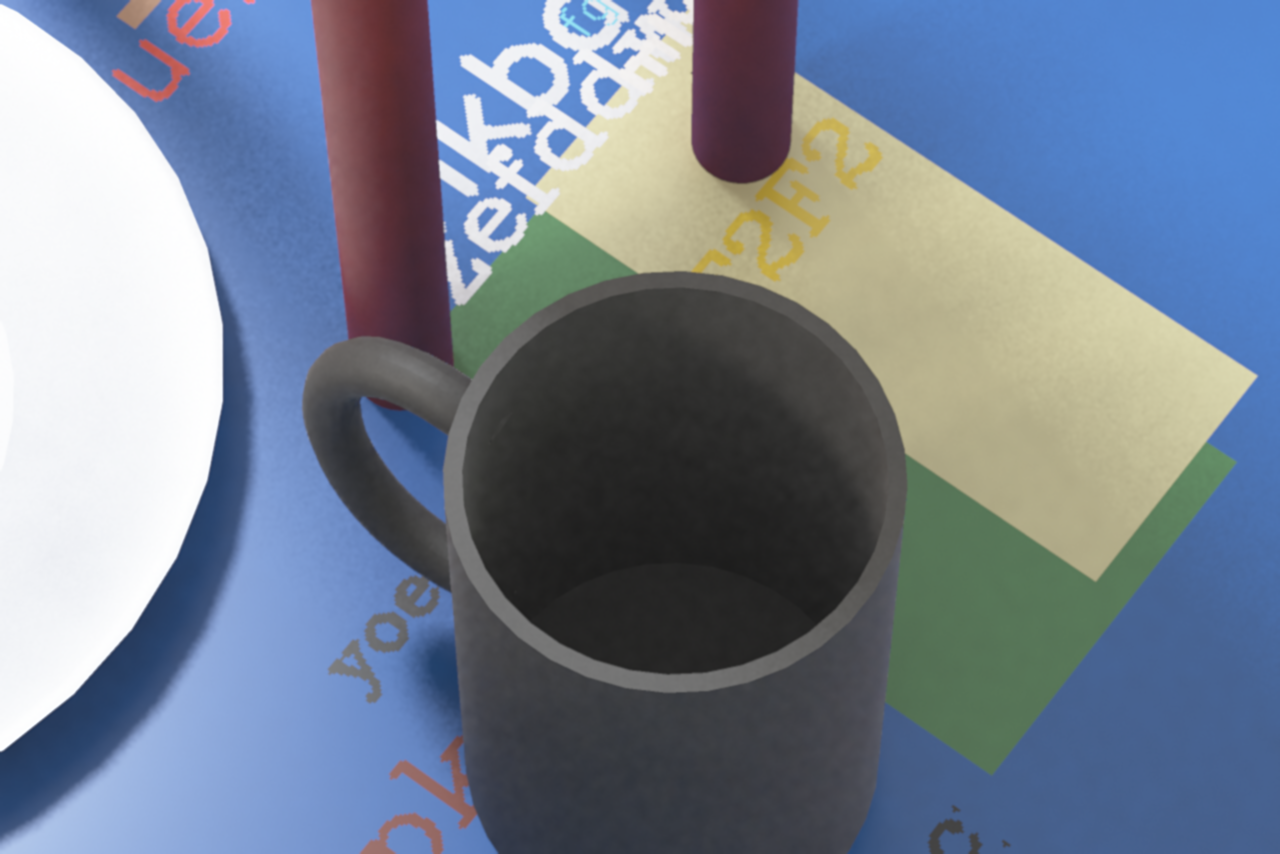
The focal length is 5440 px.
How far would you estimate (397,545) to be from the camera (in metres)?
0.95

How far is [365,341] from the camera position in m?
0.89

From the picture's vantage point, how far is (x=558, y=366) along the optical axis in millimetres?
889

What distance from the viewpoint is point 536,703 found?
869 millimetres

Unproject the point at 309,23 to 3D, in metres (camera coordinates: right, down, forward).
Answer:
(-0.062, -0.076, 1.027)

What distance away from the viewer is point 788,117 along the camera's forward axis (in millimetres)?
1000

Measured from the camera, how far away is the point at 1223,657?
971 millimetres

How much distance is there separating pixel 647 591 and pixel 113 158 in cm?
12.8

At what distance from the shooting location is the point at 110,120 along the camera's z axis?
1.00m

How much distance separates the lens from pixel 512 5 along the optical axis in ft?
3.37

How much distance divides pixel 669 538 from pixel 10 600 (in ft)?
0.39

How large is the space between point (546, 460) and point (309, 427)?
1.61 inches

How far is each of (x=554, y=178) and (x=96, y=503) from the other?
10.9 centimetres

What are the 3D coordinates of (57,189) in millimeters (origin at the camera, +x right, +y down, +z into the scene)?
(-107, -44, 998)

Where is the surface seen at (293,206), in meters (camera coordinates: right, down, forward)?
(-0.064, -0.041, 1.010)

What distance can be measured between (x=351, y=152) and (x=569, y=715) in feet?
0.35

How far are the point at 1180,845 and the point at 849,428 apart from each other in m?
0.12

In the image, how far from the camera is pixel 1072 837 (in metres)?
0.96
